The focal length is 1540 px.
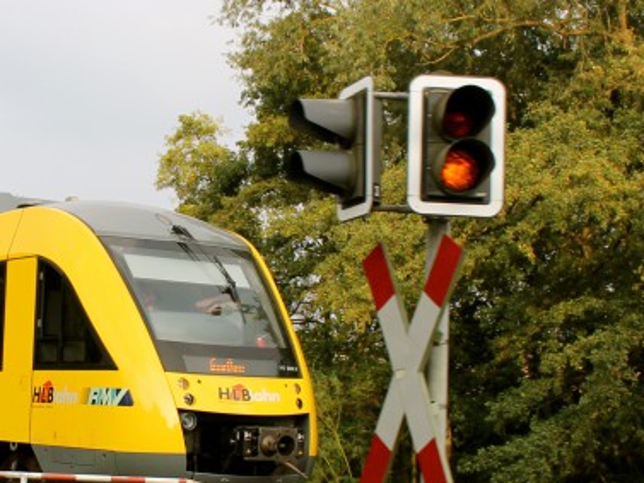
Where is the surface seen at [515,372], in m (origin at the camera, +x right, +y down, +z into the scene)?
(3.35, 2.31, 27.50)

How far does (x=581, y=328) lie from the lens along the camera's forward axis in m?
24.7

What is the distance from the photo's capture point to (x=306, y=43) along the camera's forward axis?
30.2 m

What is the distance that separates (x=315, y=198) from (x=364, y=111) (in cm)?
2237

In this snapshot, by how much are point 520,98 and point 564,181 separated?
18.6 feet

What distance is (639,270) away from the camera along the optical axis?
22769mm

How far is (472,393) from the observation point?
28490 mm

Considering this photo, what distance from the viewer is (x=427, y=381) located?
7314 mm

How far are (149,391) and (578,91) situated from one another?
38.4 ft

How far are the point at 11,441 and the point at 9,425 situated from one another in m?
0.17

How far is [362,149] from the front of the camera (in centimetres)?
739

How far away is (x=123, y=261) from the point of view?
15.7m

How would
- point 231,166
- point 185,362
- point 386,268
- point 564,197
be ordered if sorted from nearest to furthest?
point 386,268 → point 185,362 → point 564,197 → point 231,166

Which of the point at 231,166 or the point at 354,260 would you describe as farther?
the point at 231,166

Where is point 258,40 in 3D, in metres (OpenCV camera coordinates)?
(-1.30, -4.07, 31.40)

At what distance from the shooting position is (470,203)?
722 cm

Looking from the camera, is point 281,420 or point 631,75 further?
point 631,75

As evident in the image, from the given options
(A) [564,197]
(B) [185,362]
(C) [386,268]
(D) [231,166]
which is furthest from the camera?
(D) [231,166]

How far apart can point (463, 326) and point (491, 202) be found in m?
20.6

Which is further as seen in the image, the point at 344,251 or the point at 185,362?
the point at 344,251

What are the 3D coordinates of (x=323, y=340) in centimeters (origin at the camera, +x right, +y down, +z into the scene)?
(2, 190, 2971)

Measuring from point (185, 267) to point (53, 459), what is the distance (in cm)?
247

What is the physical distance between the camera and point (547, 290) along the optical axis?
82.3ft
